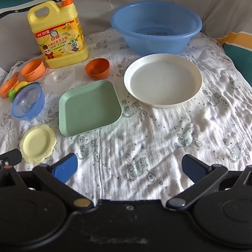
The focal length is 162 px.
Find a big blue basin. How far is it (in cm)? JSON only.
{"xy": [155, 30], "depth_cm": 52.7}
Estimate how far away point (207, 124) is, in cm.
29.1
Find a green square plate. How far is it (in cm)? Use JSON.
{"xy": [89, 107], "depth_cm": 36.4}
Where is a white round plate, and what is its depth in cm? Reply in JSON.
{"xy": [163, 80], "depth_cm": 38.4}
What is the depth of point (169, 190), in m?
0.236
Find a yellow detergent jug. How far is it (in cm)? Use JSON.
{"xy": [59, 37], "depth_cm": 40.5}
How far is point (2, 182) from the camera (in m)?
0.062
